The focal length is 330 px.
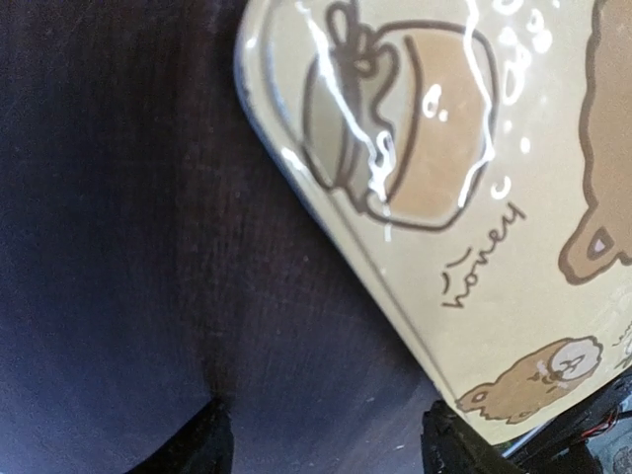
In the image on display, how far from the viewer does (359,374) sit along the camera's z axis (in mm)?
87

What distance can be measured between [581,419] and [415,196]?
0.698 feet

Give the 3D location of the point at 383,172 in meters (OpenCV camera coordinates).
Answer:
(0.010, -0.012, 0.053)

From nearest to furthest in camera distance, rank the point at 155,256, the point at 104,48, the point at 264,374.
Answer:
the point at 104,48 → the point at 155,256 → the point at 264,374

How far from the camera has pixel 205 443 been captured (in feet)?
0.24

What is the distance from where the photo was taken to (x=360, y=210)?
5.6cm

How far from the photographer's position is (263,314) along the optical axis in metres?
0.07

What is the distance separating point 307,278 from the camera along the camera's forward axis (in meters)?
0.07

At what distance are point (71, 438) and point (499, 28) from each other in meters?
0.20

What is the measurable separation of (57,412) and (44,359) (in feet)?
0.13

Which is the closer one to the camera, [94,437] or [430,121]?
[430,121]

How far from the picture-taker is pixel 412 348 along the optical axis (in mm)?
79

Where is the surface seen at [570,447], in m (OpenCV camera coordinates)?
(0.174, 0.141, 0.160)

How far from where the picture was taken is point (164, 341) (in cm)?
7.2

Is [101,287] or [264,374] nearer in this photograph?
[101,287]

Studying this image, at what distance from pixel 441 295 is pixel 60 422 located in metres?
0.15

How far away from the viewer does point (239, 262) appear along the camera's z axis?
6.2 cm
